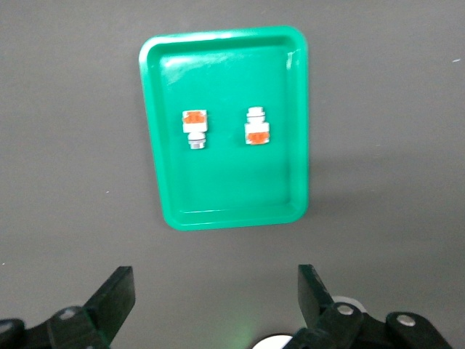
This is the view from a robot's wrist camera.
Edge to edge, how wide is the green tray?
264 mm
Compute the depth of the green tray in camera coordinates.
527 mm
